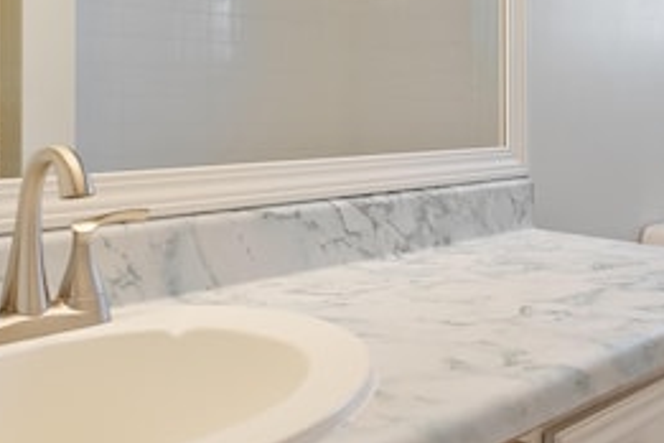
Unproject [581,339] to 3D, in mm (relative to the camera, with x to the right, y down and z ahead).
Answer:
(259, 123, 760)

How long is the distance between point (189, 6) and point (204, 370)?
0.55 m

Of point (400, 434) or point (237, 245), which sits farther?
point (237, 245)

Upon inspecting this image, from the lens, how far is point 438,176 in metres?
1.32

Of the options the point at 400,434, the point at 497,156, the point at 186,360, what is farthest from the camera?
the point at 497,156

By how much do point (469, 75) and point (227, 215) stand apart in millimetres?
586

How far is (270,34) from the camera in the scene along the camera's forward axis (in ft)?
4.00

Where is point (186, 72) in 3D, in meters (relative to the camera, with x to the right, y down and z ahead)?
(-0.20, -0.22, 1.12)

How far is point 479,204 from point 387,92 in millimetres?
261

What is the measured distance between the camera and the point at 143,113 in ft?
3.52

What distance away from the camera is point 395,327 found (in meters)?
0.84

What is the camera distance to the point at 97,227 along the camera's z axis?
2.96ft

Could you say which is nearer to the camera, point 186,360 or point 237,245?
point 186,360

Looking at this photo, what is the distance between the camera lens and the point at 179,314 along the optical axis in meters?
0.91

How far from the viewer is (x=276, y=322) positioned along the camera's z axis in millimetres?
850

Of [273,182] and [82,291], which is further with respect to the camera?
[273,182]

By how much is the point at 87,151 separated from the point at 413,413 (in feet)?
1.96

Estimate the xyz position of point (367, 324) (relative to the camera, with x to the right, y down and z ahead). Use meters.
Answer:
(0.05, 0.11, 0.85)

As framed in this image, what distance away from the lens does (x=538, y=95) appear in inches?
58.0

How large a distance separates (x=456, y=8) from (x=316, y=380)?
3.11ft

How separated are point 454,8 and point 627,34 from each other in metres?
0.52

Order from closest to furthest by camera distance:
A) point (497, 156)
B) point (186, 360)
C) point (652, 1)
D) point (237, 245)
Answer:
1. point (186, 360)
2. point (237, 245)
3. point (497, 156)
4. point (652, 1)

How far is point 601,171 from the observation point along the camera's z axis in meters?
1.62
